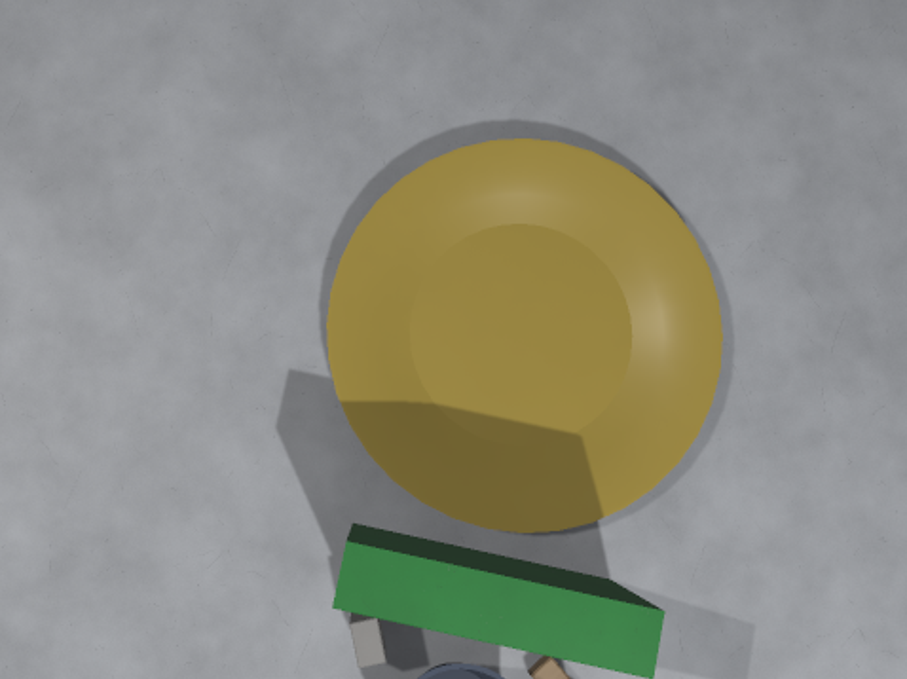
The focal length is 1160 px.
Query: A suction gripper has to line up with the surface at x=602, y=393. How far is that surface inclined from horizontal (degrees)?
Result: Approx. 1 deg
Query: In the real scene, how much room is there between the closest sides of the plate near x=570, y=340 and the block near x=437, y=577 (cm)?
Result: Approx. 1.6 cm
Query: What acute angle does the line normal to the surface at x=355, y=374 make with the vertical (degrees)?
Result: Approx. 22 deg
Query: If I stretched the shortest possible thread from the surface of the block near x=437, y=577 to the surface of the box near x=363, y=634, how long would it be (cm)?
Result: Approx. 1.2 cm
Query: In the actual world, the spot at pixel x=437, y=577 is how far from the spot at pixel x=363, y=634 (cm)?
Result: Approx. 10.5 cm
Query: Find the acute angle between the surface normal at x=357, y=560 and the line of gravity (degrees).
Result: Approx. 0 deg
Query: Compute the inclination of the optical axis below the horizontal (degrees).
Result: Approx. 84 deg
